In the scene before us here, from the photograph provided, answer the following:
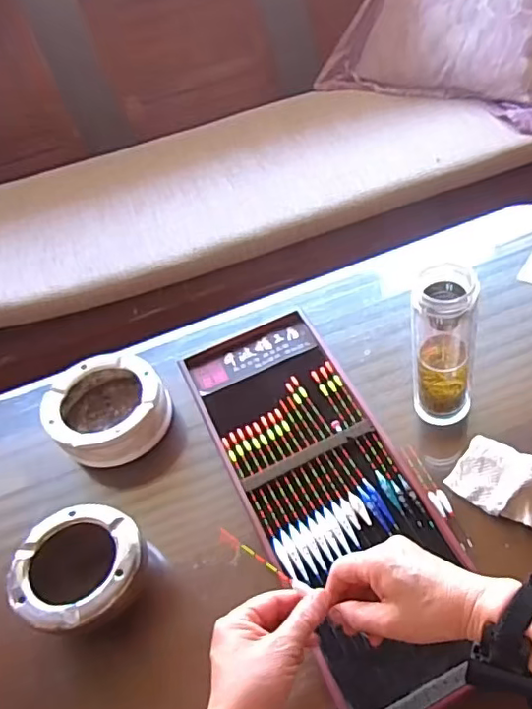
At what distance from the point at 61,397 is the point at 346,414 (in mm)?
355

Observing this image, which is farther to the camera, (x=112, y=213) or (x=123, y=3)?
(x=123, y=3)

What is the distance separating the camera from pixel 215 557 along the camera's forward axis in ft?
2.04

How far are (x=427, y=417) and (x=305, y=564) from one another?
0.24m

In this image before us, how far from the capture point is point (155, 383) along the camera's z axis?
0.76 metres

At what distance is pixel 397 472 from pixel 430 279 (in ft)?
1.11

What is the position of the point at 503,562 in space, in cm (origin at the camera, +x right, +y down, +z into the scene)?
(24.8, 21.9, 53.5)

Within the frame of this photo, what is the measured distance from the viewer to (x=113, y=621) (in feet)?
1.94

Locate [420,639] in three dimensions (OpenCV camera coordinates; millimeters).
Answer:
(113, 214, 381)

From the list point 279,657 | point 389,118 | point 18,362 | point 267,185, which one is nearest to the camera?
point 279,657

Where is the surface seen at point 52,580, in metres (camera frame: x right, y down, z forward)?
(-0.228, 0.255, 0.643)

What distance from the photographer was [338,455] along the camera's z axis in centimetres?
66.2

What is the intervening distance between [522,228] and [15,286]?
0.89m

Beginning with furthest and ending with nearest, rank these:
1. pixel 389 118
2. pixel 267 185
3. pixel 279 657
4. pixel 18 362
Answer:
pixel 18 362 → pixel 389 118 → pixel 267 185 → pixel 279 657

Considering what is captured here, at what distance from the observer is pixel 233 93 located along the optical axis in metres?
1.69

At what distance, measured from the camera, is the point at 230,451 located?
0.70 meters

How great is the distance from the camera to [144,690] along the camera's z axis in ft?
1.76

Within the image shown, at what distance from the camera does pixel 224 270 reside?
4.017ft

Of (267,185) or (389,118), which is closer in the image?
(267,185)

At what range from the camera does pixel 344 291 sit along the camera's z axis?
86.8cm

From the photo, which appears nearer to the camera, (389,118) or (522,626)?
(522,626)

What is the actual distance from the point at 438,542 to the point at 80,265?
2.929 feet

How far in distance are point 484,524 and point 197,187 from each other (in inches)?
37.85
